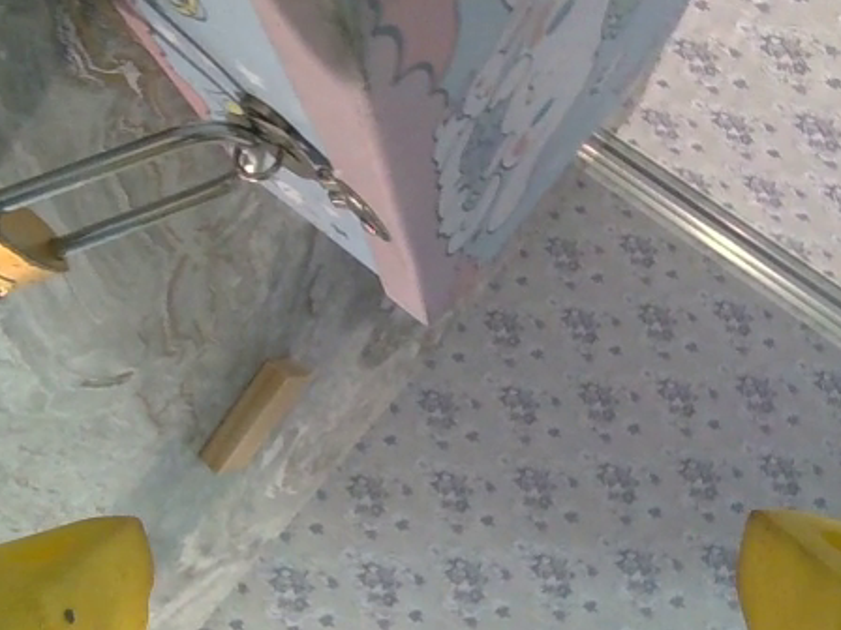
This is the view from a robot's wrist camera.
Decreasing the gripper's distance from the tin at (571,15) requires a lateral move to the right.
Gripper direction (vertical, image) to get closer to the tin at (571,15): up.
